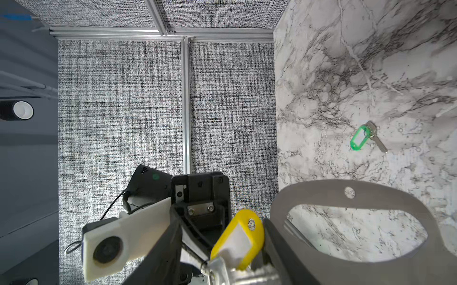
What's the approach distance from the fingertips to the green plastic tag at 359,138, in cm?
19.2 centimetres

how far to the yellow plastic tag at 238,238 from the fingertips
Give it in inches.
0.5 inches

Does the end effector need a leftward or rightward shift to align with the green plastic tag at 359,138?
right

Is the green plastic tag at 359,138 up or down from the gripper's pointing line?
down

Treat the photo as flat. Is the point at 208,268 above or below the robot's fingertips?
below

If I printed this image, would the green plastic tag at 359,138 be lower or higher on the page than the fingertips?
higher

